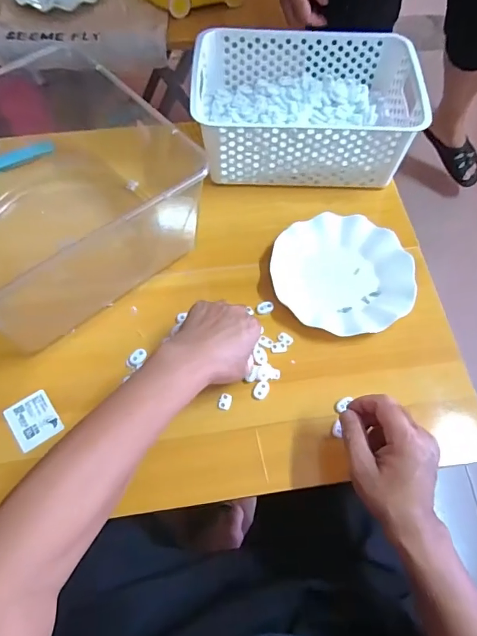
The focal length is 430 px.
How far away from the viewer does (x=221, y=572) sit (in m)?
0.49

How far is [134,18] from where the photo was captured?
0.86 metres

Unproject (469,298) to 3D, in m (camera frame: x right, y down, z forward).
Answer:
(0.875, -0.067, 1.629)

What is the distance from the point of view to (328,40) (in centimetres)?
67.6

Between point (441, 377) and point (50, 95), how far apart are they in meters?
1.01

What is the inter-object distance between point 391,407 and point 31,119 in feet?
3.40

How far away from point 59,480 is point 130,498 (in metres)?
0.14

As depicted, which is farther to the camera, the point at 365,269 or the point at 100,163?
the point at 100,163

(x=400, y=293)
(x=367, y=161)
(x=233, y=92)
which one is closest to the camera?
(x=400, y=293)

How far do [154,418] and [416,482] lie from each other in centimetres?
23.7

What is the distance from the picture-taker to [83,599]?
1.463 feet

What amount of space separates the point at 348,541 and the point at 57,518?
340mm

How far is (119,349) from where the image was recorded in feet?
1.73

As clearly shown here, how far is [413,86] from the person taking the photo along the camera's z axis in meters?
0.61

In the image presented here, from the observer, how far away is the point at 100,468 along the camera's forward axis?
0.34 meters

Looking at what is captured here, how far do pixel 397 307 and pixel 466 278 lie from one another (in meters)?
1.28

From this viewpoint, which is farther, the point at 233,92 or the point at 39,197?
the point at 233,92

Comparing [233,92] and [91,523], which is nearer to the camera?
[91,523]

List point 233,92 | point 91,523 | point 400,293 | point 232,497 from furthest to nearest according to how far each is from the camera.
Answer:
point 233,92, point 400,293, point 232,497, point 91,523

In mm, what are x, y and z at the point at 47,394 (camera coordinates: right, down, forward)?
(-222, 92, 501)

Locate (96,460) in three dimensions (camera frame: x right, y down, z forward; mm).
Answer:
(-112, 114, 334)

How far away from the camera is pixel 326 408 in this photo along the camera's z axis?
49.1cm

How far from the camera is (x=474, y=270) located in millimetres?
1605
